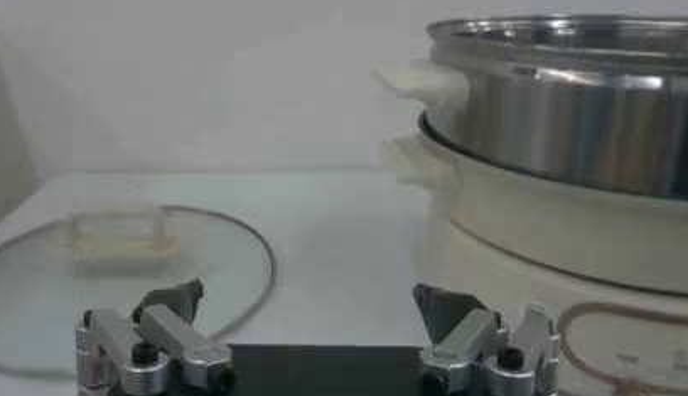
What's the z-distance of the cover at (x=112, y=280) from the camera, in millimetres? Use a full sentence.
The cover at (x=112, y=280) has a depth from the camera of 488 millimetres.
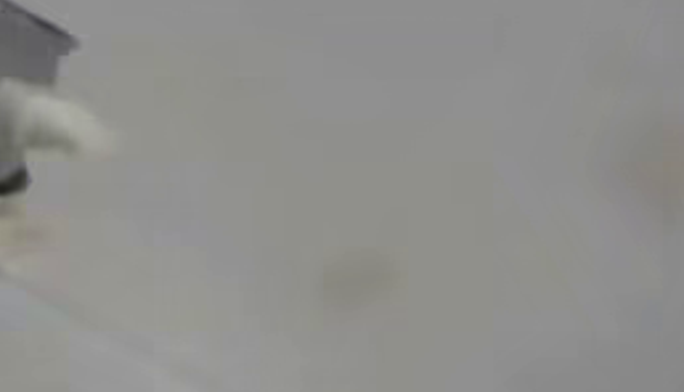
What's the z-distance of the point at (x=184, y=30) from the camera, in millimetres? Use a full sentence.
The point at (x=184, y=30) has a depth from the camera of 719 millimetres.
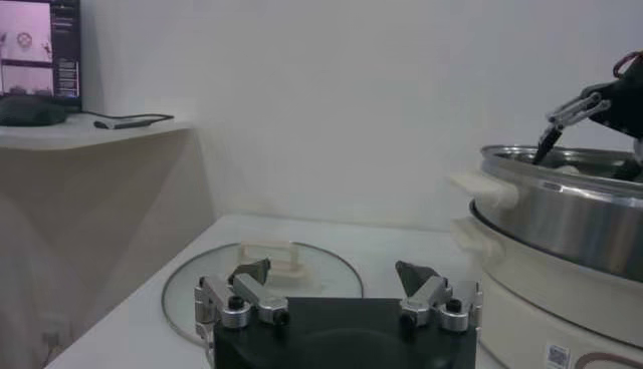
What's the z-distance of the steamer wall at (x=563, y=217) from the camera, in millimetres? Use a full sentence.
The steamer wall at (x=563, y=217) has a depth from the camera of 274 millimetres.
